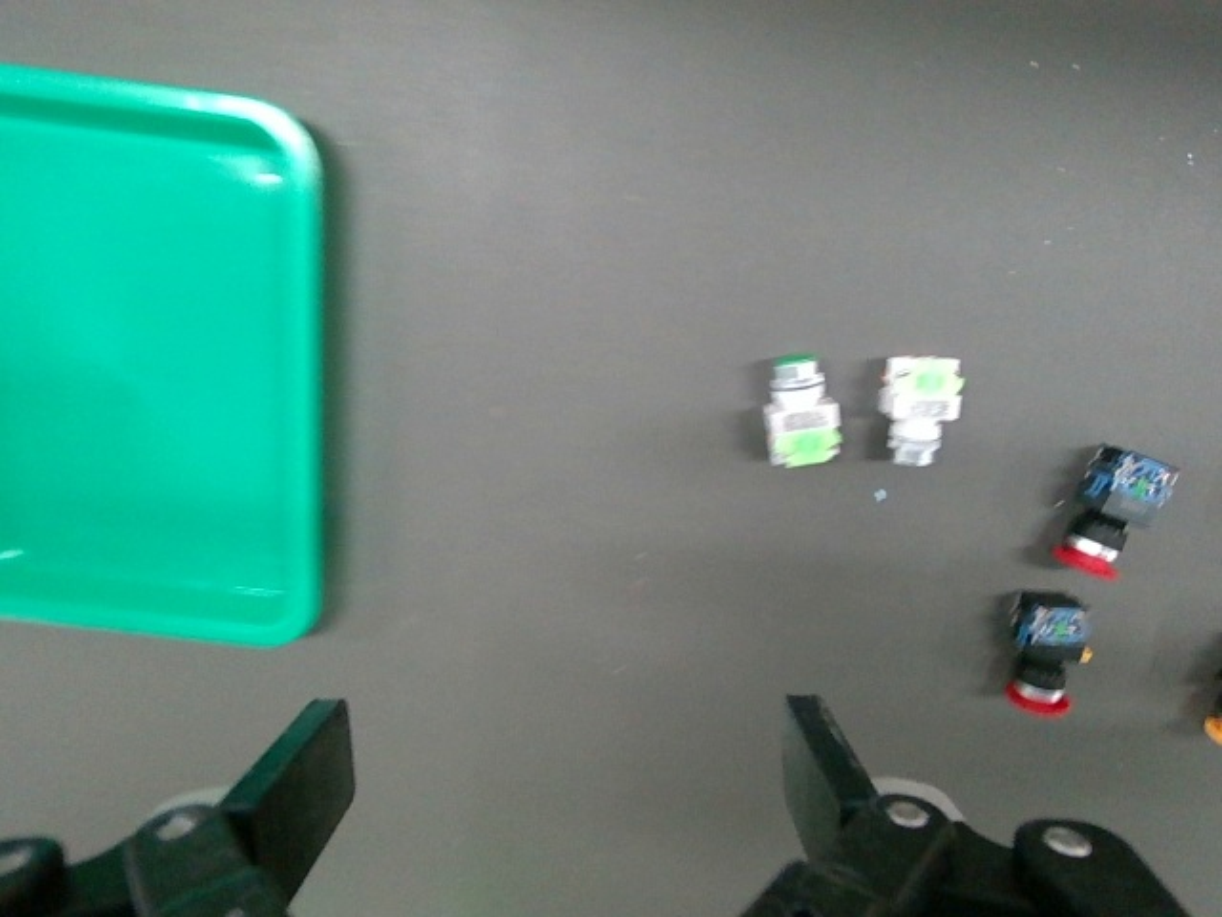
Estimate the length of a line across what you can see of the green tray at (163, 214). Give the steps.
True size: about 32.7 cm
Edges: (160, 86), (160, 633)
Size in pixels = 633 - 86 = 547 px
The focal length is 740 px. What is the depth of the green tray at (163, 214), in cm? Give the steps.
Distance = focal length * true size / size in pixels = 740 * 32.7 / 547 = 44.2 cm
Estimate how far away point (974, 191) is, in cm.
41.9
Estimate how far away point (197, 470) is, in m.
0.474
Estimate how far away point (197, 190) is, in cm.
42.7
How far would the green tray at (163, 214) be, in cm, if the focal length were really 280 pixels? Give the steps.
Distance = focal length * true size / size in pixels = 280 * 32.7 / 547 = 16.7 cm
